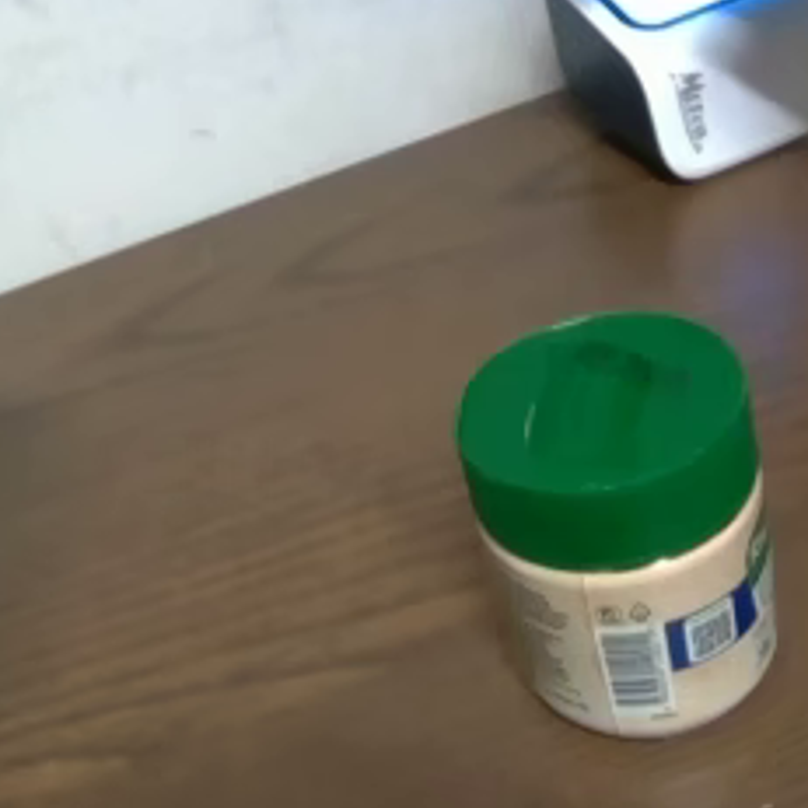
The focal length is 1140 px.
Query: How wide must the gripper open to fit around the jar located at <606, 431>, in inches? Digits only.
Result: 2.4
